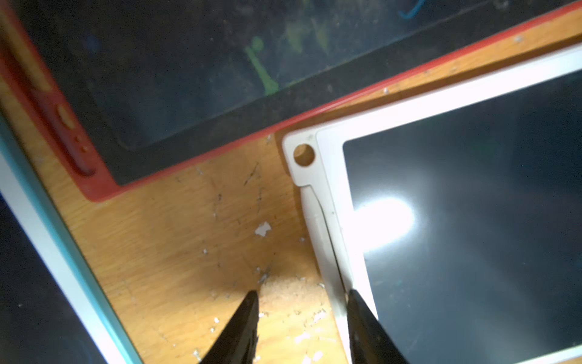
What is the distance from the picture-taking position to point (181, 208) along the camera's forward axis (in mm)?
82

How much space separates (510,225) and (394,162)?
61 millimetres

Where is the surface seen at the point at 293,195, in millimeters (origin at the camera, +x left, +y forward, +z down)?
(1, 83, 5)

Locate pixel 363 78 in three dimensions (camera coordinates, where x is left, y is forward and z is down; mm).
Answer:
(-23, 70, -34)

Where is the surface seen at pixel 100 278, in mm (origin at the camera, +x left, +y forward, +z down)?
(88, 91, 40)

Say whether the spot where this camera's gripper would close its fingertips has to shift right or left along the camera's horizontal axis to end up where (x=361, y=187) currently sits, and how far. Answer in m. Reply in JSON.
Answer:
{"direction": "right", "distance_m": 0.026}

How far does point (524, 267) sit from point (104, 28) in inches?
7.35

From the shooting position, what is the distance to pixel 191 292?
0.09m

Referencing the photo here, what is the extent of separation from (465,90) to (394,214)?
0.160 ft

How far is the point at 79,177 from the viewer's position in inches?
2.96

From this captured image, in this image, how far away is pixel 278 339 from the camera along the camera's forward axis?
0.338ft

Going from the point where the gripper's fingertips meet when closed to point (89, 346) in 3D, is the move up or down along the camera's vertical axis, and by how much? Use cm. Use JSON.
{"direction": "down", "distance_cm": 2.3}

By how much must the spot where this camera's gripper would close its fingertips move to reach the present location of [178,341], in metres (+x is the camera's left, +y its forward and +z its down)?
(0.059, 0.006, 0.024)

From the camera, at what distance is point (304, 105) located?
7.2 centimetres

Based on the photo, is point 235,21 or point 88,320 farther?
point 88,320

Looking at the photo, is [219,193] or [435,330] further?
[435,330]

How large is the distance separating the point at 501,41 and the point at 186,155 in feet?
0.38

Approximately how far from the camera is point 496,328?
0.340ft

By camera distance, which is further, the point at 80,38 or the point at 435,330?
the point at 435,330

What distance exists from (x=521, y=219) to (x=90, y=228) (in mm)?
181

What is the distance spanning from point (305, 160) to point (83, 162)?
0.269 feet

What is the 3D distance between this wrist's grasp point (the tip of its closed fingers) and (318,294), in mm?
10

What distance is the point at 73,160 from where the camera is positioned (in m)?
0.07

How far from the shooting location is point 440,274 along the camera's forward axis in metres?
0.09

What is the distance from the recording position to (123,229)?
0.276ft
